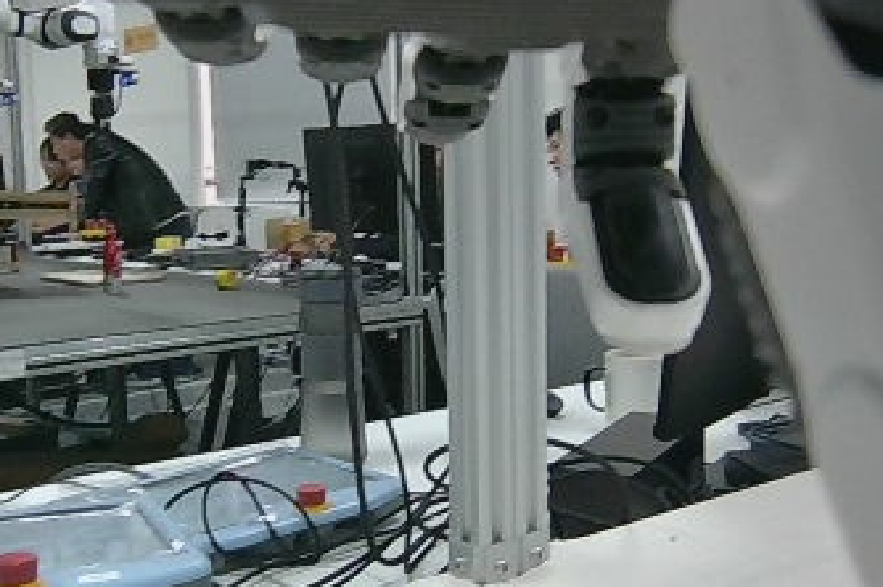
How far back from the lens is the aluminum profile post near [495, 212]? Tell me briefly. The camera is 74.4 cm from the aluminum profile post near [495, 212].
